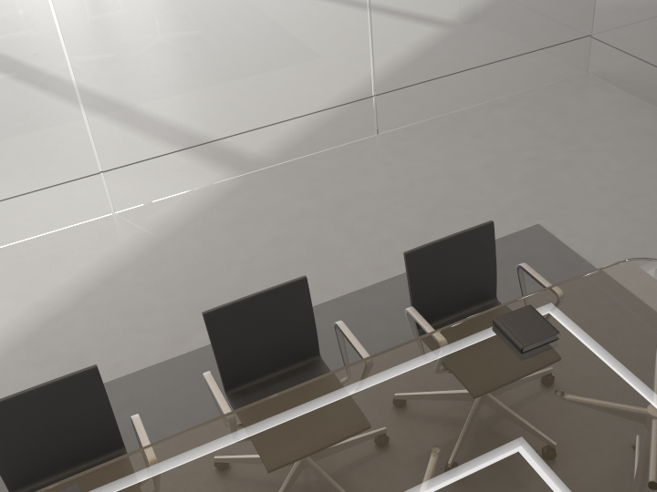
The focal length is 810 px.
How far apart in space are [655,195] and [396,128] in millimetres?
1856

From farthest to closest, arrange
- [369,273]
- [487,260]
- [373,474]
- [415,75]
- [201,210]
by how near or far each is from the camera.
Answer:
[415,75]
[201,210]
[369,273]
[487,260]
[373,474]

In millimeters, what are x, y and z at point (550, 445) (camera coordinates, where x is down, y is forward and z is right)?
(612, 2428, 678)

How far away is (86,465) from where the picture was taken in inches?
115

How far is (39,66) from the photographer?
4.55 metres

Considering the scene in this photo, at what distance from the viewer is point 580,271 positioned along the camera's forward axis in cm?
426

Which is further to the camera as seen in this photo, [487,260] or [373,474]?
[487,260]

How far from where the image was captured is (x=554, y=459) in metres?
2.38

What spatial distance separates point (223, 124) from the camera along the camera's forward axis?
5186mm

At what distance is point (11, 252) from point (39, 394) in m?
2.39

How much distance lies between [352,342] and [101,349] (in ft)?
5.43

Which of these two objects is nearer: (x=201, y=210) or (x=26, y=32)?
(x=26, y=32)

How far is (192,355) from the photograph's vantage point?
4.00m

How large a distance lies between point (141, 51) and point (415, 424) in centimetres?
308

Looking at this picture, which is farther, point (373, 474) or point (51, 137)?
point (51, 137)

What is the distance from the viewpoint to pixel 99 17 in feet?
14.9

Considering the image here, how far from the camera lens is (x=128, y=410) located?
12.3ft

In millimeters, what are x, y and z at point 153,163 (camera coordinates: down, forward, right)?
(-514, 5119, -1087)

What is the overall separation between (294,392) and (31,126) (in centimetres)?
277

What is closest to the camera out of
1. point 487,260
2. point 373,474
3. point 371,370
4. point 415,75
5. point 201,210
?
point 373,474

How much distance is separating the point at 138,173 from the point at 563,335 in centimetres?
314

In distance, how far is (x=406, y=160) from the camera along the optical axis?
540 centimetres

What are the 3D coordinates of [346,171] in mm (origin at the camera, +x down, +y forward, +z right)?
(-490, 5351, 119)
